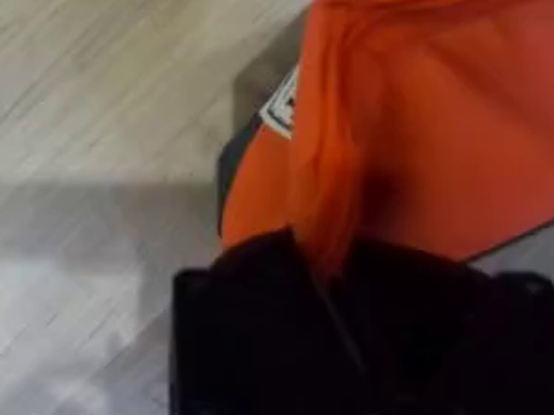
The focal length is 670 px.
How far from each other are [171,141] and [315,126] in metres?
0.099

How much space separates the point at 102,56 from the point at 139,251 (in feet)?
0.250

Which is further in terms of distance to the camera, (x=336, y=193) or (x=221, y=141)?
(x=221, y=141)

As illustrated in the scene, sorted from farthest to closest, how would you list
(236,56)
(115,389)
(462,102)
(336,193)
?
(236,56) > (115,389) > (462,102) > (336,193)

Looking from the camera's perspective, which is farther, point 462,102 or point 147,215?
point 147,215

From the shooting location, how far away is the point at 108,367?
24.3 centimetres

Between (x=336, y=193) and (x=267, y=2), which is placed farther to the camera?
(x=267, y=2)

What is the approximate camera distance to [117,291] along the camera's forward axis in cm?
24.6

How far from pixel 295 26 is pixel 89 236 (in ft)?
0.377

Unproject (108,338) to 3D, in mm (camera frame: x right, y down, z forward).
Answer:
(-62, 48, 244)

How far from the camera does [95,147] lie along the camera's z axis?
0.248 metres

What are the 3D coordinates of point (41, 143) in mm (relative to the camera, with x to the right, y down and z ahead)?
(-88, -24, 244)

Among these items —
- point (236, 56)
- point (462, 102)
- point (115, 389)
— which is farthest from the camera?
point (236, 56)

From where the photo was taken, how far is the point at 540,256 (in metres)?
0.283

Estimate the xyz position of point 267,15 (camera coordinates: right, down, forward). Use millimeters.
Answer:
(-4, -76, 267)

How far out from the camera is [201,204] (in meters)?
0.255

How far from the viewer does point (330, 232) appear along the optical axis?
0.162m

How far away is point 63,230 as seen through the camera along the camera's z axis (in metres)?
0.243

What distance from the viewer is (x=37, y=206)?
0.242 m

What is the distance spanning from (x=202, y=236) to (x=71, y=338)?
0.062 metres

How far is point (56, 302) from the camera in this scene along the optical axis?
0.240 m

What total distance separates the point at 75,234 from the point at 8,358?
0.051 metres

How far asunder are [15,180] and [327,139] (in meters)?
0.131
